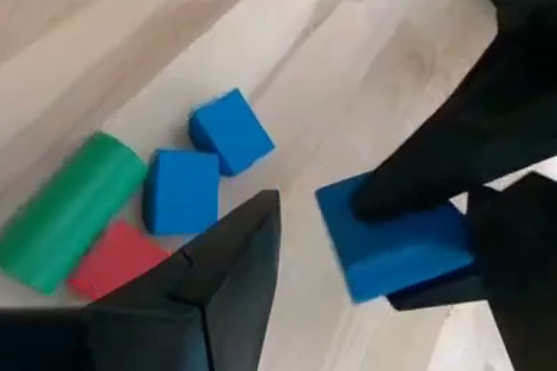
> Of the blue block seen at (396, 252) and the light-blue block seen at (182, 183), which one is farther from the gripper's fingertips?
The light-blue block.
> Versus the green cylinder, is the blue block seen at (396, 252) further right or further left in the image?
Right.
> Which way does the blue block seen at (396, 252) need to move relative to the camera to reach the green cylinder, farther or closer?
Farther.
